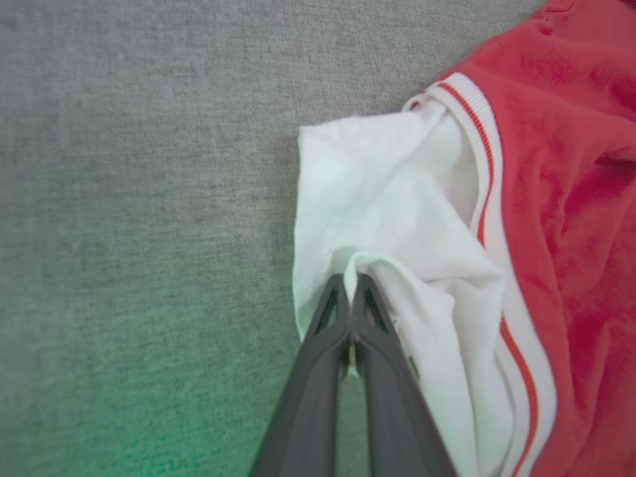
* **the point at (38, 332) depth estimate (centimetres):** 9.8
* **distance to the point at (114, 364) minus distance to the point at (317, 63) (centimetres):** -2.4
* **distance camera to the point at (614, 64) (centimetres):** 12.8
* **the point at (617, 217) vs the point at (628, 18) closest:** point at (617, 217)
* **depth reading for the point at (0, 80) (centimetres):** 10.8
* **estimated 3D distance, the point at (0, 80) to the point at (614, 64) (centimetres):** 24.2
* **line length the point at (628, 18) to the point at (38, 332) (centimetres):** 29.6
